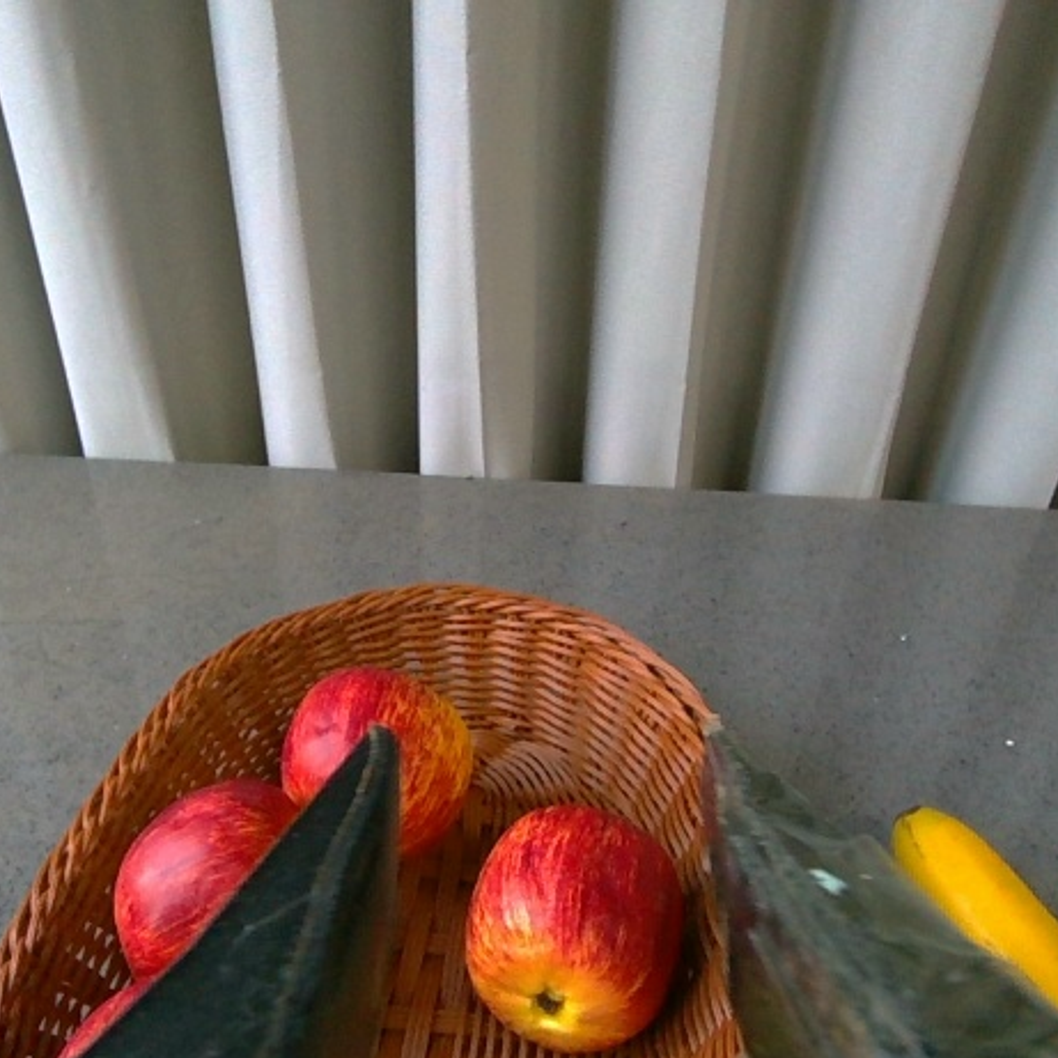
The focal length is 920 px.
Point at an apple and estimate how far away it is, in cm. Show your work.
Pixel: (577, 916)
Endpoints: (542, 1043), (607, 813)
Size in pixels = √((607 − 542)² + (1043 − 813)²) = 239 px
Actual size ≈ 7.4 cm
Distance = focal length × actual size ÷ size in pixels = 920 × 7.4 ÷ 239 = 28.5 cm
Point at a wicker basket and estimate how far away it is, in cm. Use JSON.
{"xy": [577, 710], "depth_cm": 41.8}
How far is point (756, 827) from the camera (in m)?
0.081
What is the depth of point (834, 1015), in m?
0.070
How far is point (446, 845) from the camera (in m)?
0.378
